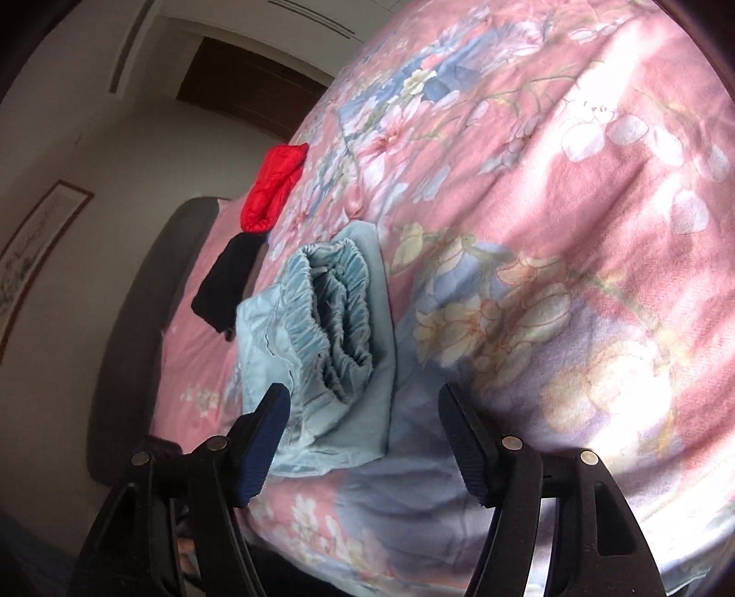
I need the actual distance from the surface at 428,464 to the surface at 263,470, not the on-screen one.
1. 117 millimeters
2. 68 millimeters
2. 68 millimeters
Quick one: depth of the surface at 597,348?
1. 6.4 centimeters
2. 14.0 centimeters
1. 6.4 centimeters
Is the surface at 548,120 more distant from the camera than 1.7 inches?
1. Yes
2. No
1. Yes
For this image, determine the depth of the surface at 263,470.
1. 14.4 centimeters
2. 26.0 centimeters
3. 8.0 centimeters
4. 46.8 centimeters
3. 8.0 centimeters
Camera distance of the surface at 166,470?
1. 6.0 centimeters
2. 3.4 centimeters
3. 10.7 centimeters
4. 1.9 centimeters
1. 6.0 centimeters
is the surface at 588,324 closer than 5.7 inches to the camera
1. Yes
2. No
1. Yes
